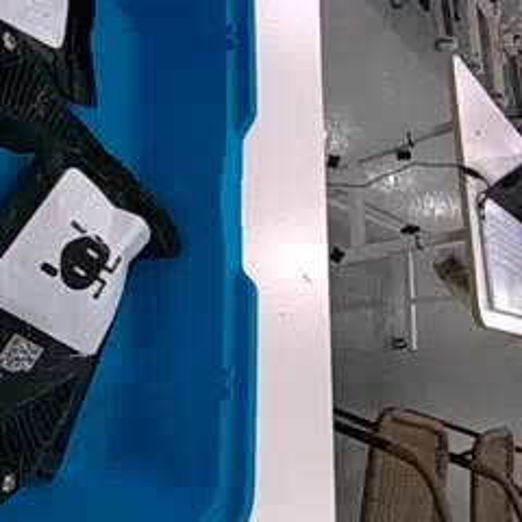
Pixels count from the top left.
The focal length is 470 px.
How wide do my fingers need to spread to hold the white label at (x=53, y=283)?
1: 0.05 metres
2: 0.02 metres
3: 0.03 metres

1

